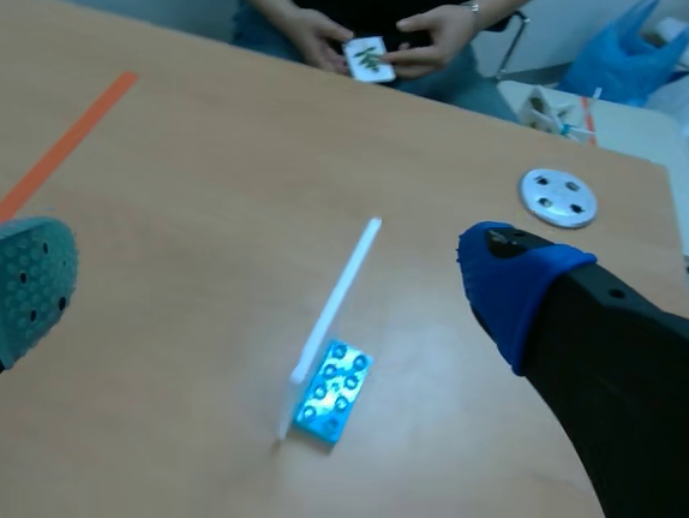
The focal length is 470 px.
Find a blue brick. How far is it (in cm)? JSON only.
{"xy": [331, 390], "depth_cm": 32.3}
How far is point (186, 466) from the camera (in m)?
0.306
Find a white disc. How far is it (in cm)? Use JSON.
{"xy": [558, 195], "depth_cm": 46.7}
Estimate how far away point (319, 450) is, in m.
0.320
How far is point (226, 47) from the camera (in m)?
0.561
